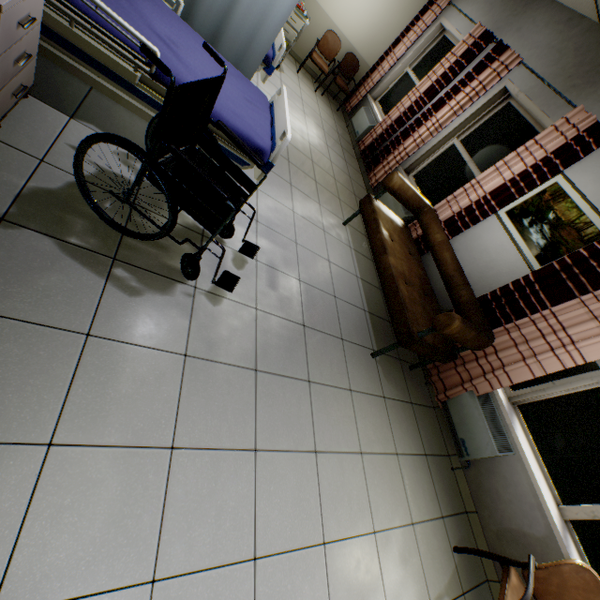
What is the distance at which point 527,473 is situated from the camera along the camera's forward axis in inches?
107

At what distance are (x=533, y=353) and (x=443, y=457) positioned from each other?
1.38 meters

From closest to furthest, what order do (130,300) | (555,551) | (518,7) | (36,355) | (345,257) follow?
(36,355) < (130,300) < (555,551) < (345,257) < (518,7)

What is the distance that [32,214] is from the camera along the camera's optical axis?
5.21ft

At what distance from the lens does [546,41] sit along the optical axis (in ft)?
12.8

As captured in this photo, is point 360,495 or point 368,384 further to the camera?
point 368,384

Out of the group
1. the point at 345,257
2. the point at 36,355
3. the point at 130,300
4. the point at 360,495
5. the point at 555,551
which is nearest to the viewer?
the point at 36,355

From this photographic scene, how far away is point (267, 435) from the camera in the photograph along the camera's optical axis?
191cm

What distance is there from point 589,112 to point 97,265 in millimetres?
4941

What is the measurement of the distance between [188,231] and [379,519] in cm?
256

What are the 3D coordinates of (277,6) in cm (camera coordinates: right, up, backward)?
(-21, 278, -284)

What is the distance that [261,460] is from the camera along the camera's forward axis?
1.80m

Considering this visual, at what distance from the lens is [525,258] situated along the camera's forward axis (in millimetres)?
3273

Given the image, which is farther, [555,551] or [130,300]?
[555,551]

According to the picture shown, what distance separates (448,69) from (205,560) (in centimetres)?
664

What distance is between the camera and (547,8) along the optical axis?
404 centimetres

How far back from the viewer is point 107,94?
2.04 metres

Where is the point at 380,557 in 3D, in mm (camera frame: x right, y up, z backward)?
(546, -1754, -2045)

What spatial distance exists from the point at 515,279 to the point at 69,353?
12.7ft

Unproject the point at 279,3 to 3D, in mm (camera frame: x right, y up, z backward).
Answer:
(-189, 2789, -2820)

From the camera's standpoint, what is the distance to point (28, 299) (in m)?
1.41

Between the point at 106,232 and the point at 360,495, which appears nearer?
the point at 106,232

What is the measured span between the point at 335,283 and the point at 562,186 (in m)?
2.65
